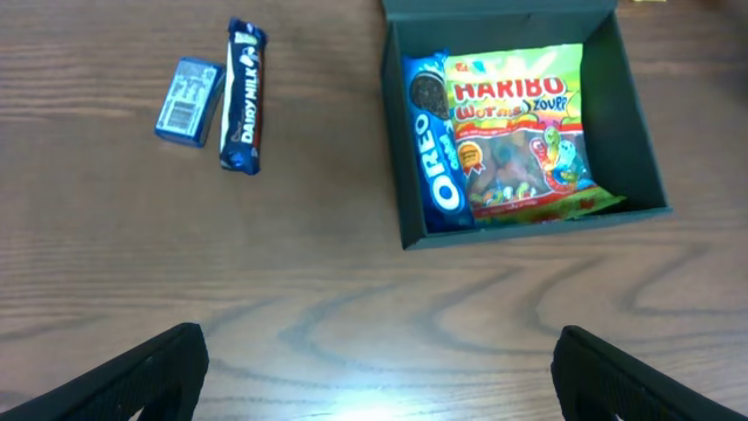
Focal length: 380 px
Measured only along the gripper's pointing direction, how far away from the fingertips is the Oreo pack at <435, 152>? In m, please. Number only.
0.240
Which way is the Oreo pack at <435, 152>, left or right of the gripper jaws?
right
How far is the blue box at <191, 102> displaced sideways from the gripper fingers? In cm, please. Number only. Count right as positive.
-16.6
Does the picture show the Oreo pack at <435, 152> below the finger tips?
no
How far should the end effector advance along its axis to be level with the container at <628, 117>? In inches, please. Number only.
9.9
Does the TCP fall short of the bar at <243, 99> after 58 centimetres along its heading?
no
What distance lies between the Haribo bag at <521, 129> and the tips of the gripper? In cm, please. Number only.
31.5
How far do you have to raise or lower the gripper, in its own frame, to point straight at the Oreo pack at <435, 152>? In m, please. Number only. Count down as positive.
0.024
